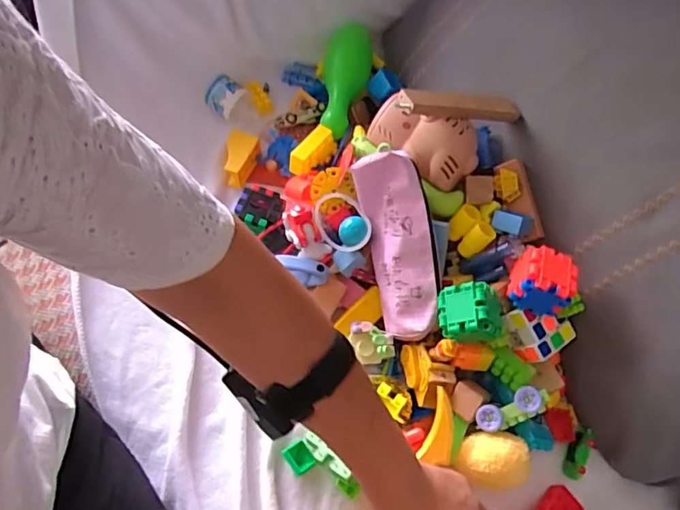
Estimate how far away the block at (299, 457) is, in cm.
51.6
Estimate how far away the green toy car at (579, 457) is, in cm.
55.0
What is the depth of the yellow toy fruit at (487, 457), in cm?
51.5
